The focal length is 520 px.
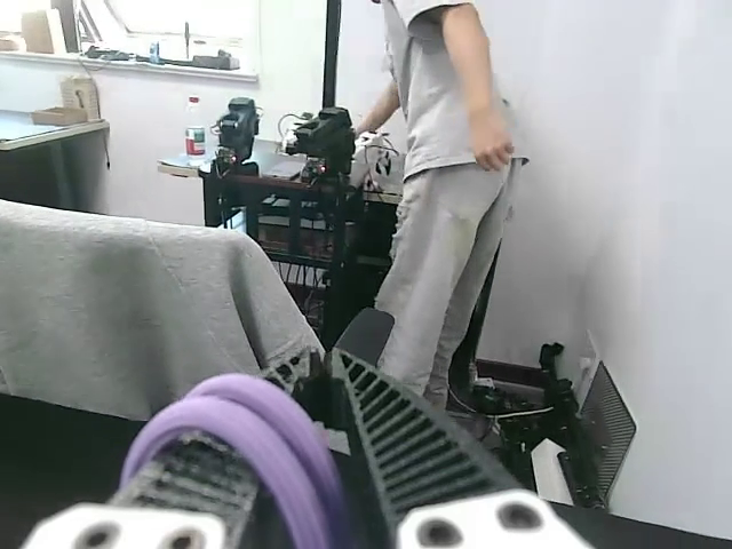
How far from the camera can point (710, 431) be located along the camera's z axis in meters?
0.844

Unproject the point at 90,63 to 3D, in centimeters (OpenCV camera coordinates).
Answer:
(-113.6, -87.4, 220.2)

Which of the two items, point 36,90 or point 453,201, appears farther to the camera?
point 36,90

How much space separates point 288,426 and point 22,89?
2727 millimetres

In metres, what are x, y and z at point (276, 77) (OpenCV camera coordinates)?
(-0.332, -0.773, 2.085)

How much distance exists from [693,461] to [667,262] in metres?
0.427

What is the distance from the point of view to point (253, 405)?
0.099 meters

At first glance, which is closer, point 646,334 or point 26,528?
point 26,528

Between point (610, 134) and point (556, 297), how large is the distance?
52.9cm

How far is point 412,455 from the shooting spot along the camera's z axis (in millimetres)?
95

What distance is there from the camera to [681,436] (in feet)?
3.055

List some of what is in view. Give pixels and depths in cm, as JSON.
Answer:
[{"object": "grey cloth", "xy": [127, 297], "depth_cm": 63.5}]

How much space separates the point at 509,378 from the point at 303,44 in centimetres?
146.2

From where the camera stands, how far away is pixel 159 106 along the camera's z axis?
223.2cm

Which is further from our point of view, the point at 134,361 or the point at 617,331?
the point at 617,331

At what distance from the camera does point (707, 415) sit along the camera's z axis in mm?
864

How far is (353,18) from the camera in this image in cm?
185.4

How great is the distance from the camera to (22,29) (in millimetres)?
2164
